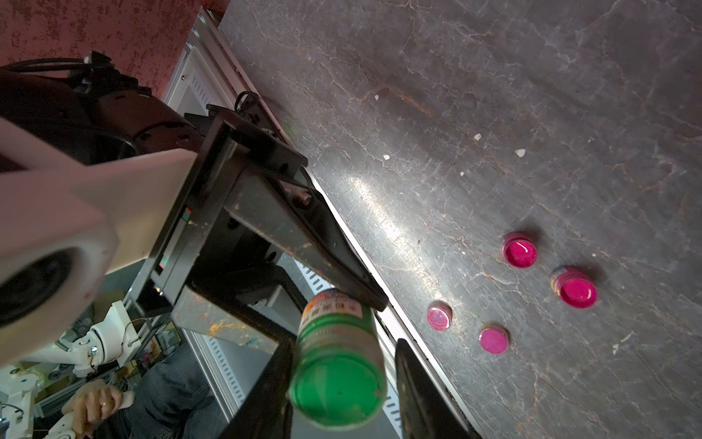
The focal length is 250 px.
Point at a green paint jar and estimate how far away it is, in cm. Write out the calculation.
Location: (337, 390)
Endpoints: (295, 353), (384, 367)
Size in the image = √((384 - 295)² + (367 - 353)²) = 90 px
Physical size ≈ 3.1 cm
Depth = focal length × physical size / size in the image = 250 × 3.1 / 90 = 8.6 cm
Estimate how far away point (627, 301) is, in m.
0.255
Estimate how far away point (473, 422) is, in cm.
35.2
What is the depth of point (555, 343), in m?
0.288
